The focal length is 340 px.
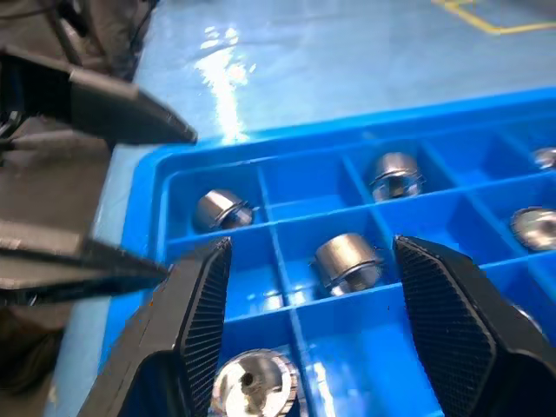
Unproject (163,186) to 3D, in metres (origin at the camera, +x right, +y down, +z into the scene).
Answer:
(-0.060, -0.012, 0.187)

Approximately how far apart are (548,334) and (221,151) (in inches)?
7.10

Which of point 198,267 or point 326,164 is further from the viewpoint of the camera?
point 326,164

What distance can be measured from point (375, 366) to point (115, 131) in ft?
0.52

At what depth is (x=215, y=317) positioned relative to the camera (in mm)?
81

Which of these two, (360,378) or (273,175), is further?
(273,175)

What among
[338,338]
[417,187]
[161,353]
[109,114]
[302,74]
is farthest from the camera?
[302,74]

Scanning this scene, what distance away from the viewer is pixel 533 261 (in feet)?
0.51

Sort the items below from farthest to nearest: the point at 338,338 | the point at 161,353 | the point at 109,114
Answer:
the point at 338,338, the point at 109,114, the point at 161,353

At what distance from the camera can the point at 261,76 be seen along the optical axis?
0.40 meters

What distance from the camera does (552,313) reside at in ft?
0.48

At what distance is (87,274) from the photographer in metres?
0.09

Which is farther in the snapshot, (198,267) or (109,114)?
(109,114)

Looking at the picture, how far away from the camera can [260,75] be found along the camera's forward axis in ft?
1.32

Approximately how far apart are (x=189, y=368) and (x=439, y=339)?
0.180ft

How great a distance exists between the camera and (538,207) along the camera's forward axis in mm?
201

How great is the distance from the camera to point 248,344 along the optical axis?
0.16m

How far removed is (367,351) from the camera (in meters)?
0.17

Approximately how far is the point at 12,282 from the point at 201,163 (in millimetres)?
125

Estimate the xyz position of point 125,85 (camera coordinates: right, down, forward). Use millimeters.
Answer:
(-59, -49, 135)

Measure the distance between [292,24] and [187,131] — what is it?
45.1 cm

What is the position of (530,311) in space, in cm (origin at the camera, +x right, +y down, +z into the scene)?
(11.8, 4.7, 15.5)

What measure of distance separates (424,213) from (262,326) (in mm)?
113
